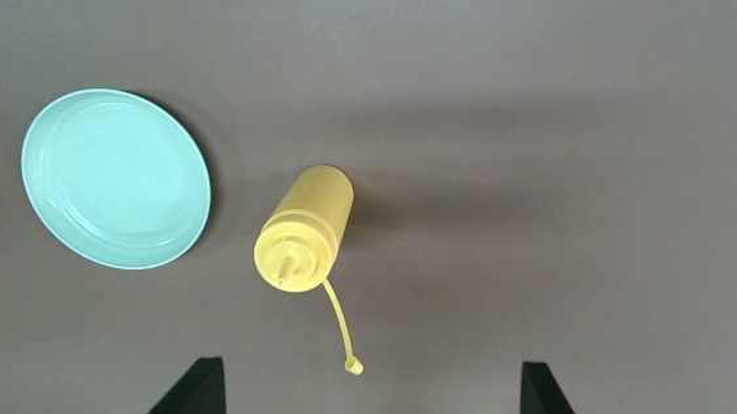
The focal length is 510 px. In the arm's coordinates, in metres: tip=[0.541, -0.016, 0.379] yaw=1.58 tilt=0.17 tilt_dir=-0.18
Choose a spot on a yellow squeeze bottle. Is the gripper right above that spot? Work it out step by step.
Yellow squeeze bottle: at (298, 241)
Where the gripper would land: (407, 142)
Error right in the picture ≈ -0.079 m
Error up in the picture ≈ -0.042 m
Picture right, in the arm's axes = (cos(yaw), sin(yaw)) = (cos(1.58), sin(1.58)) = (-0.009, 1.000)
Picture up, in the arm's axes = (-sin(yaw), cos(yaw)) = (-1.000, -0.009)
Move = error right × picture right + error up × picture up = -0.079 × (-0.009, 1.000) + (-0.042) × (-1.000, -0.009) = (0.043, -0.079) m
Target = tip + move = (0.541, -0.016) + (0.043, -0.079) = (0.584, -0.095) m
Length of the move = √(0.043² + (-0.079)²) = 0.090 m
Lined up (within 0.02 m)? 0.090 ≥ 0.02, so no
